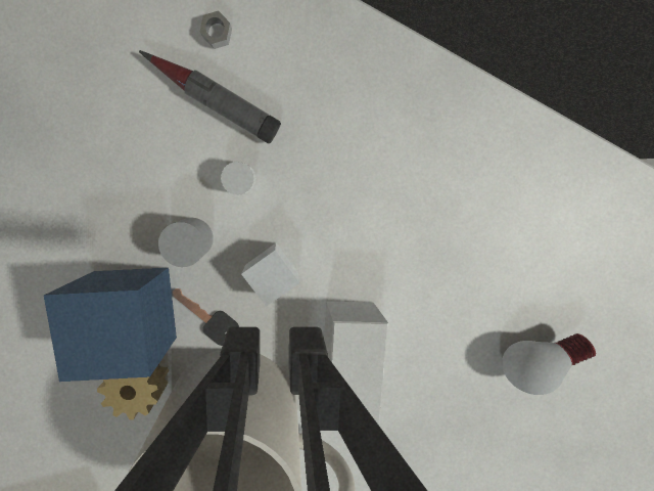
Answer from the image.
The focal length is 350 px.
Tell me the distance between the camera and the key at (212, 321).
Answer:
9.4 inches.
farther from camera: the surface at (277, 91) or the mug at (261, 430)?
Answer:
The surface at (277, 91).
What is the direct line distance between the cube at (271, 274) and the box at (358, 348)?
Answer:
2.7 inches.
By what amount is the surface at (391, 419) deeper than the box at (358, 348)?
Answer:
2.2 inches.
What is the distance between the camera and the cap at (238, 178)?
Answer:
8.2 inches.
